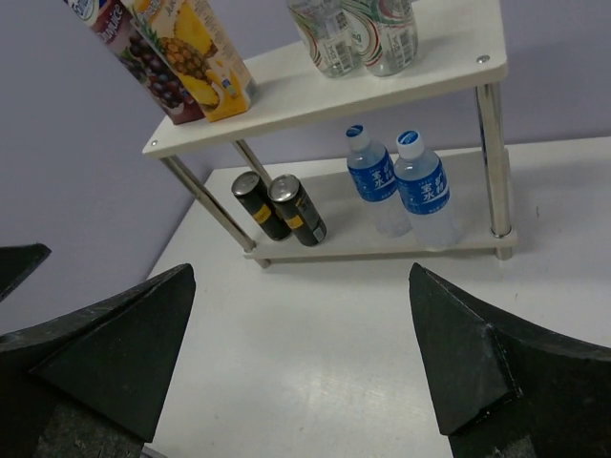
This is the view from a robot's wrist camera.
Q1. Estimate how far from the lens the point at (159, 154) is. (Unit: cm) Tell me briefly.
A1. Depth: 55.6 centimetres.

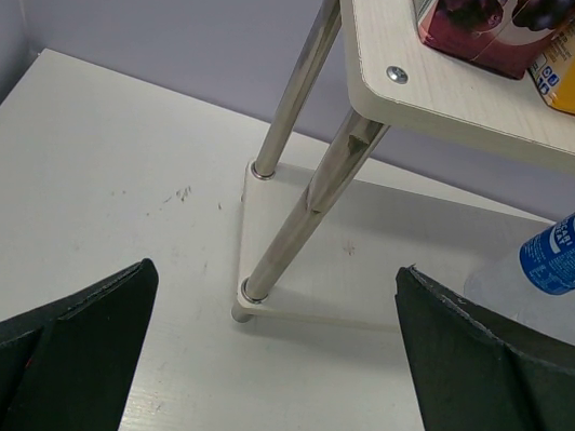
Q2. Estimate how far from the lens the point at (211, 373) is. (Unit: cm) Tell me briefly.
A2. Depth: 44.0 centimetres.

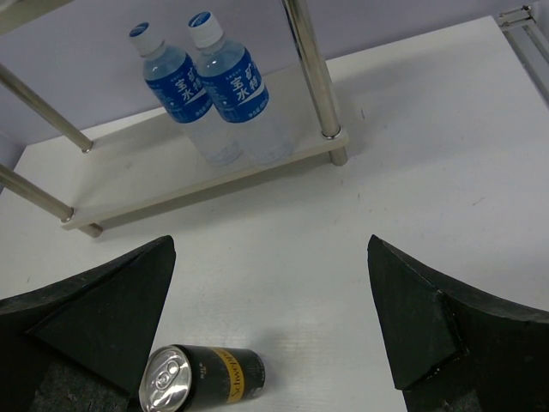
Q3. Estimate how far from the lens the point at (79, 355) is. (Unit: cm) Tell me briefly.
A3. Depth: 8.2 centimetres.

